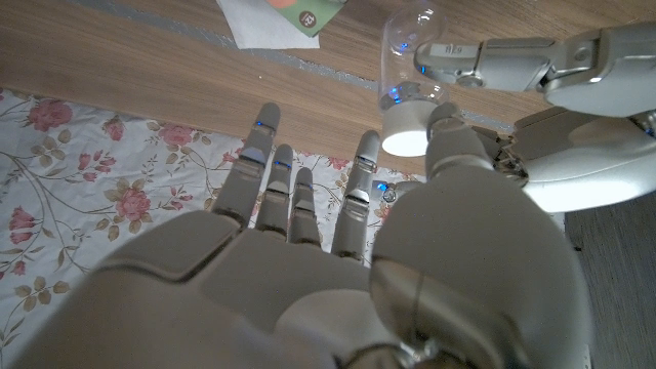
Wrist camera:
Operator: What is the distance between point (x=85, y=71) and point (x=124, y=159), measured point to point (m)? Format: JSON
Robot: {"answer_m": 0.16}
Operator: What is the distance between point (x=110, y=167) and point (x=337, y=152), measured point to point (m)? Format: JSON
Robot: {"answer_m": 0.47}
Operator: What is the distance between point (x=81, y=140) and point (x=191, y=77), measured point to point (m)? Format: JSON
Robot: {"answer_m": 0.29}
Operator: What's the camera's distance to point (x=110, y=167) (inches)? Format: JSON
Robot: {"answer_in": 18}
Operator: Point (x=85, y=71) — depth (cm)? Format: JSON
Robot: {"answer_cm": 35}
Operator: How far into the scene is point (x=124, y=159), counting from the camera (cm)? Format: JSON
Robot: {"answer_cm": 46}
